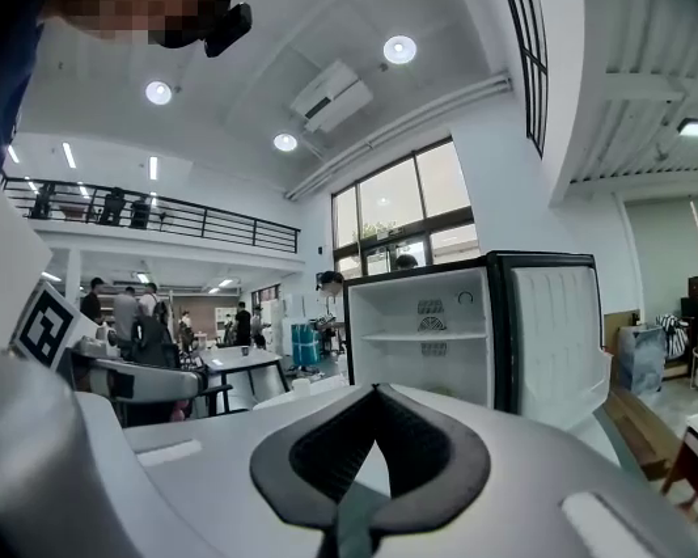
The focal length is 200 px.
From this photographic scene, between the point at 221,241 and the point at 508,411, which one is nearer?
the point at 508,411

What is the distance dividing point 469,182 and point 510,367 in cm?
341.1

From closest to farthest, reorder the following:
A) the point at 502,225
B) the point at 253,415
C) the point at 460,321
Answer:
the point at 253,415
the point at 460,321
the point at 502,225

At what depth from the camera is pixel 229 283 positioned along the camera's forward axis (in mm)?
5550

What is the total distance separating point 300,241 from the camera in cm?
570.3

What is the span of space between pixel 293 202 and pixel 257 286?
110.71 inches

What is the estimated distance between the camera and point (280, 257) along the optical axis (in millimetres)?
5254

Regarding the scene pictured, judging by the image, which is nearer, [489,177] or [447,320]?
[447,320]

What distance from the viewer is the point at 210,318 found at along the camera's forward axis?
200.35 inches

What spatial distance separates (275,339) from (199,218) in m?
3.529

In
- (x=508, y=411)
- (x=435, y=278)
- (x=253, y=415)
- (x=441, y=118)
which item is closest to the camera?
(x=253, y=415)

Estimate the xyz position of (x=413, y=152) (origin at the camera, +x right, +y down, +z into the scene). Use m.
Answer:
(1.322, -2.782, 3.784)

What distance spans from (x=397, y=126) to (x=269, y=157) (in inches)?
131.34

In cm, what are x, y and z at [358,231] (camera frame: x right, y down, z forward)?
(20.9, -115.1, 470.5)

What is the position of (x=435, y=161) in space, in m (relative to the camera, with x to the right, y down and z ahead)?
(1.659, -2.380, 3.421)

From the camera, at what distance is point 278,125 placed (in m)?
3.731

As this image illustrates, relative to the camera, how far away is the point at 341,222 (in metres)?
5.143

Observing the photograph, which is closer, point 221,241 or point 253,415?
point 253,415

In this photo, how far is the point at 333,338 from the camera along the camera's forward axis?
419.0cm

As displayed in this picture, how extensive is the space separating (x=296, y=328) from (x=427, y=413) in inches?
156.94

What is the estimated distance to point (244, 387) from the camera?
8.813 ft

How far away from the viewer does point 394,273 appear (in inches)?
19.52

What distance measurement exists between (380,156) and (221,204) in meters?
3.825
